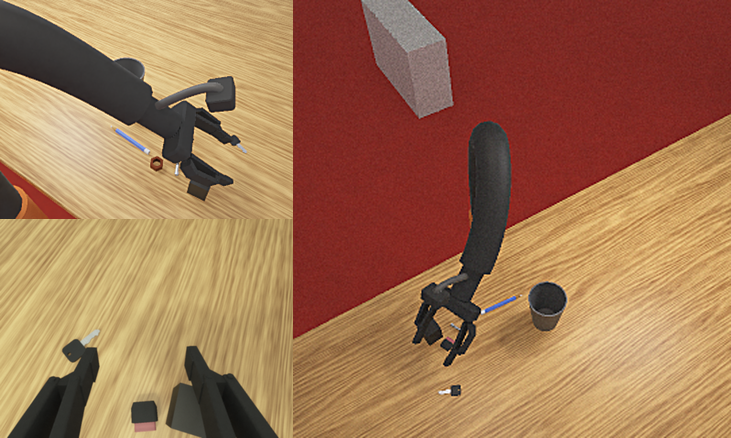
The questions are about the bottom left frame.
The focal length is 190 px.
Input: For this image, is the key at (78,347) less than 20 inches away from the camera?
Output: yep
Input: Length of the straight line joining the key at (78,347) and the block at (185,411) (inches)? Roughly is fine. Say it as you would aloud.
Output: six inches
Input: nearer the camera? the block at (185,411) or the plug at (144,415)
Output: the block
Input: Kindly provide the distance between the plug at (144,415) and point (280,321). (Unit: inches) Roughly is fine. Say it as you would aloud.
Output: eight inches
